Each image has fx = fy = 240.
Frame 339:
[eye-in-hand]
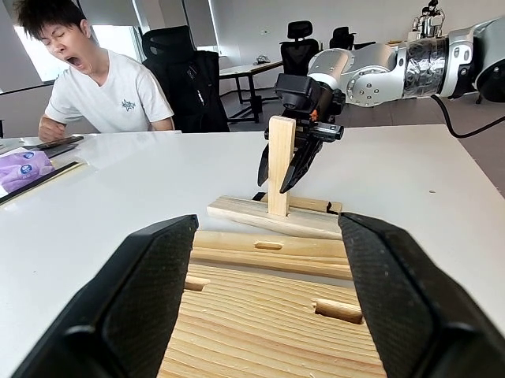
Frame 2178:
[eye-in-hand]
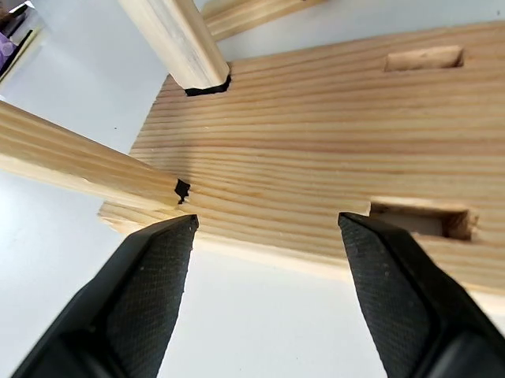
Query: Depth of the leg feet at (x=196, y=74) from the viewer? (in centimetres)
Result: About 16.7cm.
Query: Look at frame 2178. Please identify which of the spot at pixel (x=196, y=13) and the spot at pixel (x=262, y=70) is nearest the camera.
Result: The spot at pixel (x=196, y=13).
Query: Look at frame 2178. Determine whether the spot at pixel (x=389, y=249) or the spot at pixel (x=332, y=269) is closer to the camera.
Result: The spot at pixel (x=389, y=249).
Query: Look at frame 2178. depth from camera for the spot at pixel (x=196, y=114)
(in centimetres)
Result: About 17.0cm.
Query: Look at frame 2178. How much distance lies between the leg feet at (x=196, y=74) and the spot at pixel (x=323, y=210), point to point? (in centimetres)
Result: About 13.2cm.
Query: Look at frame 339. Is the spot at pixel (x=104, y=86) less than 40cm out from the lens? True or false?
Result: False.
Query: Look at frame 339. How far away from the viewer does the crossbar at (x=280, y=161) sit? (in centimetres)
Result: About 28.0cm.
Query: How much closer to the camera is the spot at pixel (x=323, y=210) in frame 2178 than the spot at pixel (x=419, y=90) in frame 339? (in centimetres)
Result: 17.9cm.
